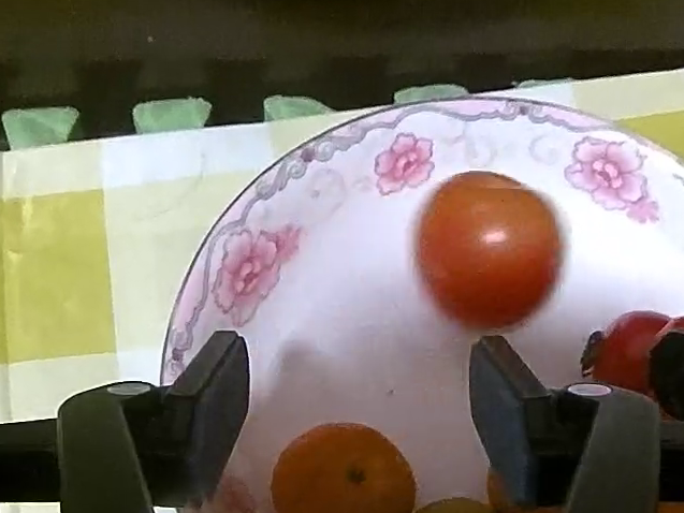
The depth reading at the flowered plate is 8.7 inches.
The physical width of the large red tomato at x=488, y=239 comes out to 1.7 inches.
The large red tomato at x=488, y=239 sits 8.6 inches from the camera.
